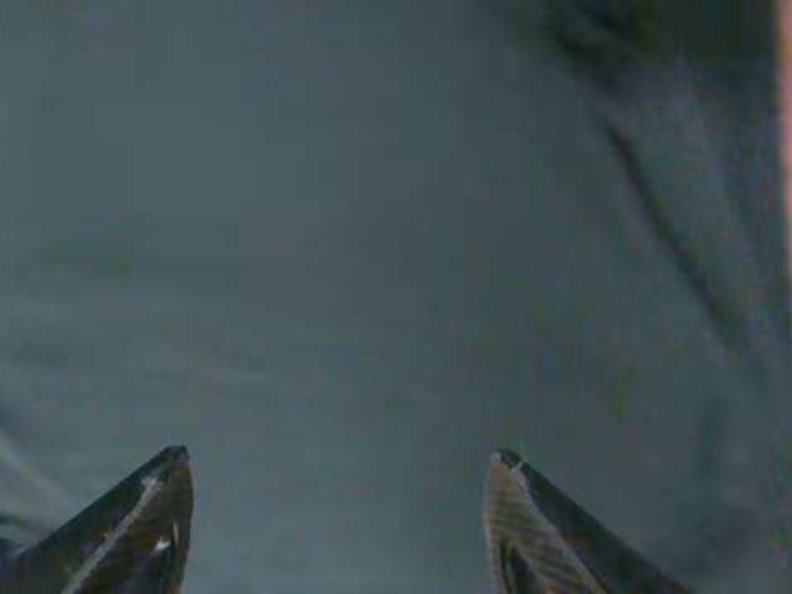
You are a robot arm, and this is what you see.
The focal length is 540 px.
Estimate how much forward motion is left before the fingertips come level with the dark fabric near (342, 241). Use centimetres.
18 cm
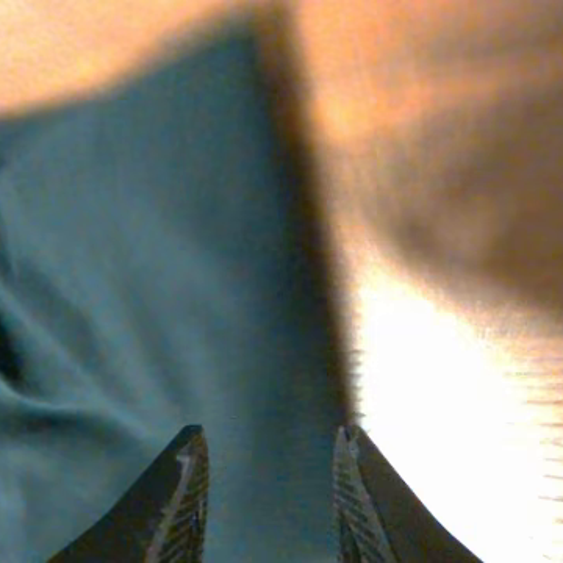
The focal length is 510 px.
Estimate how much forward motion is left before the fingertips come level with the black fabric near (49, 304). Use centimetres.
11 cm
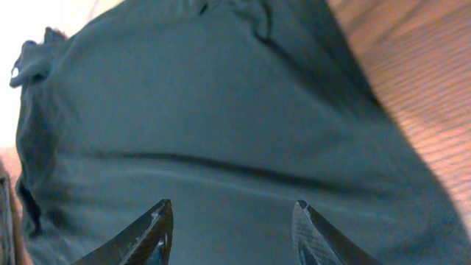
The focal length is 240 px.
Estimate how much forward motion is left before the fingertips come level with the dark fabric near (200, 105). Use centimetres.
18 cm
